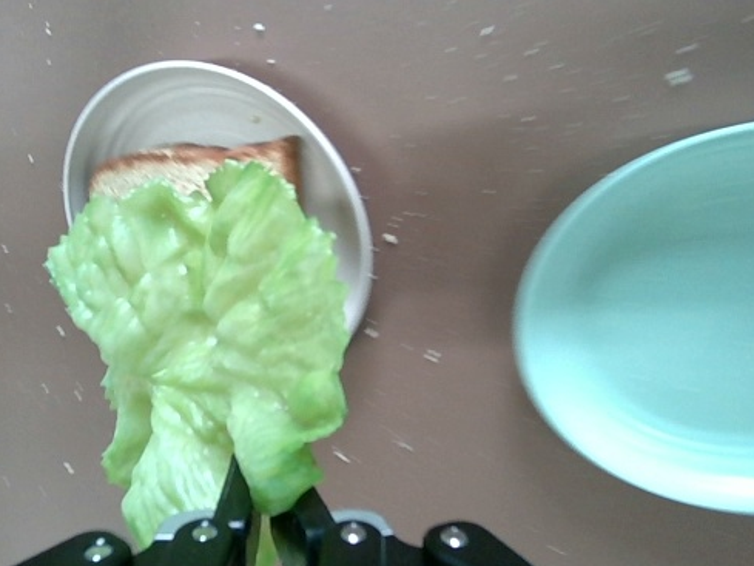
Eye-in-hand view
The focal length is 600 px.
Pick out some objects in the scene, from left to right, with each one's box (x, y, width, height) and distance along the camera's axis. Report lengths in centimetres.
1. white plate: [63, 60, 310, 270]; 33.3 cm
2. bread slice: [89, 136, 212, 63]; 33.0 cm

